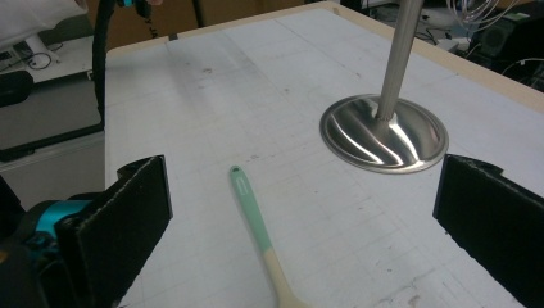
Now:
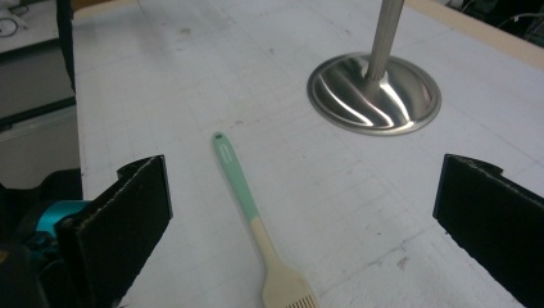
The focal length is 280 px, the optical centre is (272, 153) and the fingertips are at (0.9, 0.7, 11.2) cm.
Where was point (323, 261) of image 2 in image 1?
[335, 295]
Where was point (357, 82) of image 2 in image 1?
[367, 122]
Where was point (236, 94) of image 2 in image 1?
[253, 130]
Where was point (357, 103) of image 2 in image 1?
[367, 142]
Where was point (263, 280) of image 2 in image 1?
out of view
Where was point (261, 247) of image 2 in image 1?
[274, 279]
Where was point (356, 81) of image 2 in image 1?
[366, 121]
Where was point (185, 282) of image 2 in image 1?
out of view
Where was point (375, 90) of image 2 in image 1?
[384, 130]
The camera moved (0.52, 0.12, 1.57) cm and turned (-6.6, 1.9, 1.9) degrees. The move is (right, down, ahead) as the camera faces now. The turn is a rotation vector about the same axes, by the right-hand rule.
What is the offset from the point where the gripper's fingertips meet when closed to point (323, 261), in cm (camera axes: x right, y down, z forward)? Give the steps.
Same point in image 1: (335, 295)
Lens distortion: small
Corrected for the turn = (335, 295) rotated by (6.6, -1.9, -1.9) degrees = (326, 254)
Shift in y = 254 − 261 = -7 px, too small to triangulate
Depth by eye ≈ 20.4 cm
Right of the camera = (x − centre x) × depth ÷ focal length = (323 − 272) × 20.4 ÷ 280 = 3.7 cm
Down from the camera = (y − centre y) × depth ÷ focal length = (261 − 153) × 20.4 ÷ 280 = 7.9 cm
Offset = (right, down, depth) − fingertips = (3.7, 7.9, 20.4) − (0.9, 0.7, 11.2) = (2.8, 7.2, 9.2) cm
Between the fingers? no
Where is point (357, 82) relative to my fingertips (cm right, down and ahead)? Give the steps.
Same point in image 1: (367, 122)
Lens distortion: small
Corrected for the turn = (367, 122) rotated by (6.6, -1.9, -1.9) degrees = (357, 86)
Shift in y = 86 − 82 = 4 px, too small to triangulate
Depth by eye ≈ 31.9 cm
Right of the camera = (x − centre x) × depth ÷ focal length = (357 − 272) × 31.9 ÷ 280 = 9.7 cm
Down from the camera = (y − centre y) × depth ÷ focal length = (82 − 153) × 31.9 ÷ 280 = -8.1 cm
Offset = (right, down, depth) − fingertips = (9.7, -8.1, 31.9) − (0.9, 0.7, 11.2) = (8.8, -8.8, 20.7) cm
Between the fingers? no
